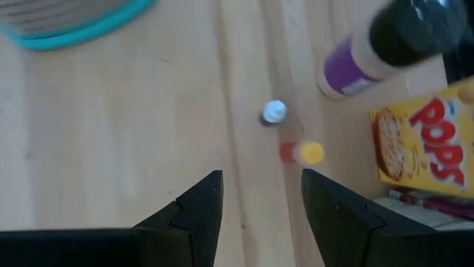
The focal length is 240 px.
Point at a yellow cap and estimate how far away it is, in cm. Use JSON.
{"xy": [303, 153], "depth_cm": 17.0}
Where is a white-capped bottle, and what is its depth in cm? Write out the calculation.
Pixel: (274, 113)
Edge pixels: (261, 113), (286, 113)
Apparent size = 286 − 261 = 25 px
True size ≈ 2.2 cm
Depth = focal length × true size ÷ apparent size = 240 × 2.2 ÷ 25 = 21.1 cm
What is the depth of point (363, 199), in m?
0.075
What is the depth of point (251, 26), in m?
0.239
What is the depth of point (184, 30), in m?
0.235
